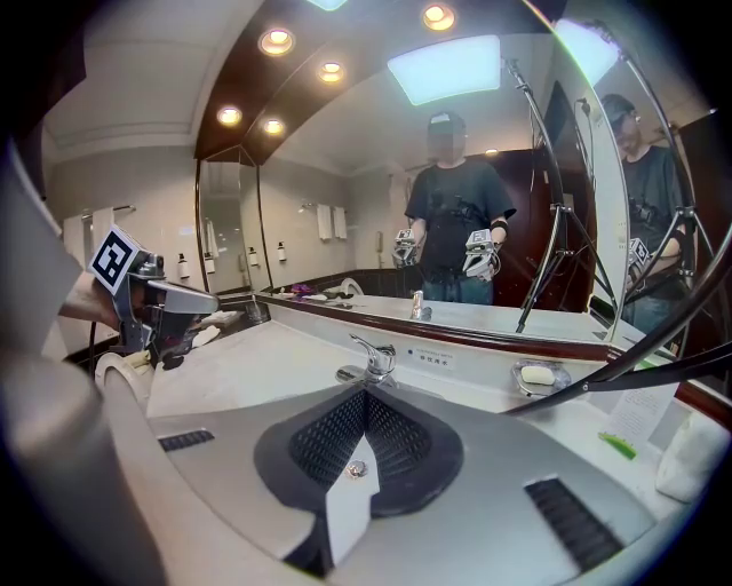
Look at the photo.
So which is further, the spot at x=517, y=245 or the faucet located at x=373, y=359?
The spot at x=517, y=245

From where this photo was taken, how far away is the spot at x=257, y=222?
Approximately 122.9 cm

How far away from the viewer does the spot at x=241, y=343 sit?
Approximately 61.2 cm

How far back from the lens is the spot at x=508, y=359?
Approximately 26.3 cm

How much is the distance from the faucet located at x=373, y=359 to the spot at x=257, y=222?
Approximately 148.9 cm

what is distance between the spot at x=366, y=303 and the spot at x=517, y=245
Approximately 120.8 cm

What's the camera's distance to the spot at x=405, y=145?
Approximately 143.0 cm

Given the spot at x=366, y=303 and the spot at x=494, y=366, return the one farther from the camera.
The spot at x=366, y=303

